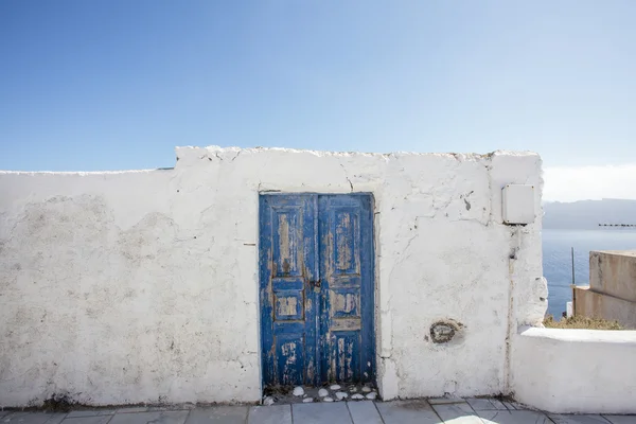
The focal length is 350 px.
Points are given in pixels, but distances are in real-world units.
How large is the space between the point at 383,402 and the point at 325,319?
880 millimetres

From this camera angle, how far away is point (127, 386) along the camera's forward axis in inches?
123

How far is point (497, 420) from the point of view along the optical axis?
291 cm

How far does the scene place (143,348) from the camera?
123 inches

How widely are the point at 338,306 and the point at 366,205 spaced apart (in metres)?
1.04

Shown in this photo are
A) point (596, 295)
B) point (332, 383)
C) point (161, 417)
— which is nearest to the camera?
point (161, 417)

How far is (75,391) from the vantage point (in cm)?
310

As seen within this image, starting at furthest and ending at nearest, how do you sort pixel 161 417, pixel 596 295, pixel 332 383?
pixel 596 295, pixel 332 383, pixel 161 417

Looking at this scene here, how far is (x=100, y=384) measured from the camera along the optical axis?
3.11 m

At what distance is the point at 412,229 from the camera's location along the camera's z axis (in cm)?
326

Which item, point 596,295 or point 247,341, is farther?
point 596,295

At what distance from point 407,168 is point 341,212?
748mm

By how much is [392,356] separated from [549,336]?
1.37 meters

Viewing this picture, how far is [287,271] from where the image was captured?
3.40m

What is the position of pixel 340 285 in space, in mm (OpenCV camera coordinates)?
(223, 720, 3443)

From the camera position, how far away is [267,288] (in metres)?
3.38

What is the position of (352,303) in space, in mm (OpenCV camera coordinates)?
(339, 903, 3469)

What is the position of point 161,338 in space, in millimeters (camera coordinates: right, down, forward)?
(-1389, 1126, 3131)

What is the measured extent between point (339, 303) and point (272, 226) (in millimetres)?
1004

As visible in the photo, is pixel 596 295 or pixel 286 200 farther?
pixel 596 295

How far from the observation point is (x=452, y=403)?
125 inches

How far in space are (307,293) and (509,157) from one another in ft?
7.58
